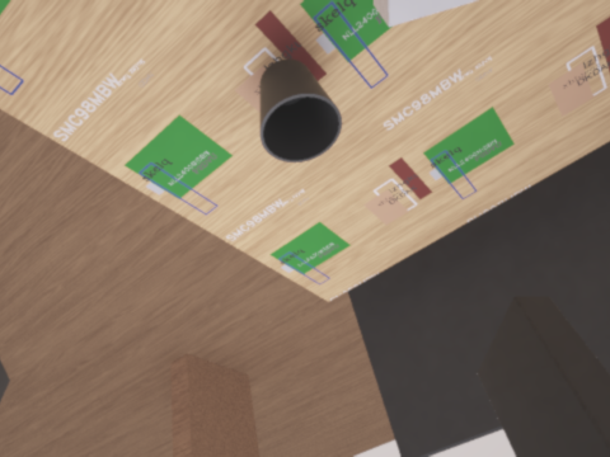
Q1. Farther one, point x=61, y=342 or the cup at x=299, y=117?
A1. Point x=61, y=342.

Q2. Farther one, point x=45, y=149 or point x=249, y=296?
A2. Point x=249, y=296.

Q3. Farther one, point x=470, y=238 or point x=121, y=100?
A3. Point x=470, y=238.

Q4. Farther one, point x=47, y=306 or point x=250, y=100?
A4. Point x=47, y=306.

